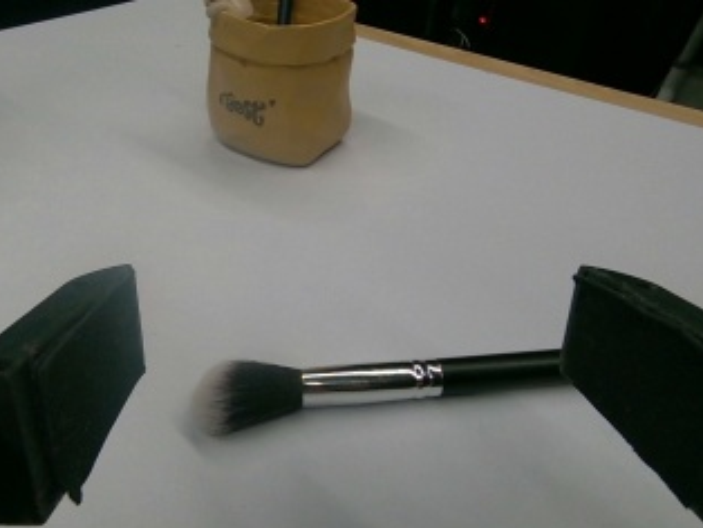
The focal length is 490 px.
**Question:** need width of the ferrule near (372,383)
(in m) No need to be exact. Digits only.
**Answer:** 0.01

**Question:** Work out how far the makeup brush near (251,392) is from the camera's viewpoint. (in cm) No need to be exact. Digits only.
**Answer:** 15

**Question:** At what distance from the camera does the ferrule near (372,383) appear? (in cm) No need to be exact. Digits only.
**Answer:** 15

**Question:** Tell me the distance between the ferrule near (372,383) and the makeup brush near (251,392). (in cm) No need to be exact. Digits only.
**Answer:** 4

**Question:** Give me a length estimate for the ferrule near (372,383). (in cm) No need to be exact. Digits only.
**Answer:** 4

